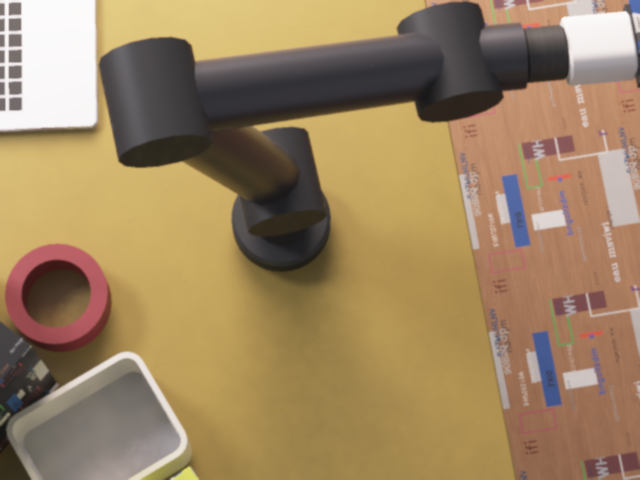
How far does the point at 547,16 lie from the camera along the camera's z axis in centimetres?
317.5

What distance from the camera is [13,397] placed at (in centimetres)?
216.4

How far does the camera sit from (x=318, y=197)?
2148mm

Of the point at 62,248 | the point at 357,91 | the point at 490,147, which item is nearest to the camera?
the point at 357,91

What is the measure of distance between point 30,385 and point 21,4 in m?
0.470

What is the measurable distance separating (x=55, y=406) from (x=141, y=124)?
1.809 ft

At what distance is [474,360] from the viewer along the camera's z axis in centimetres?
231.0

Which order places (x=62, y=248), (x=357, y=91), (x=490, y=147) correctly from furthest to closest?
(x=490, y=147), (x=62, y=248), (x=357, y=91)

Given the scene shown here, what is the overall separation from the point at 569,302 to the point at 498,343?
0.122 metres

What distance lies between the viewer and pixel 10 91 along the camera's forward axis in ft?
7.784

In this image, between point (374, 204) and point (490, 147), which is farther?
point (490, 147)

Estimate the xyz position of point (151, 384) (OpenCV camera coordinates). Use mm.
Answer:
(-178, 153, 2218)

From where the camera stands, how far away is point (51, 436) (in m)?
2.288

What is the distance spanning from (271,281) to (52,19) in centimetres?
39.5

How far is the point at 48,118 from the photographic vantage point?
236.6cm

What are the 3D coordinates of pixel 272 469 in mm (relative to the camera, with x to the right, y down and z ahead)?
(-52, 250, 2282)

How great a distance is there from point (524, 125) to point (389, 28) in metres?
0.767

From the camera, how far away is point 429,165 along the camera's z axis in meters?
2.364

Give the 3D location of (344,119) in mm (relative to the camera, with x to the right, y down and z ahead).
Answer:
(28, -137, 2377)

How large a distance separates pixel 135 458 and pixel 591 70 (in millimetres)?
676

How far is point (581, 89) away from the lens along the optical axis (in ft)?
10.324

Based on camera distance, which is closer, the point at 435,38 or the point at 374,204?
the point at 435,38

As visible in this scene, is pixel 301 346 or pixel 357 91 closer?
pixel 357 91
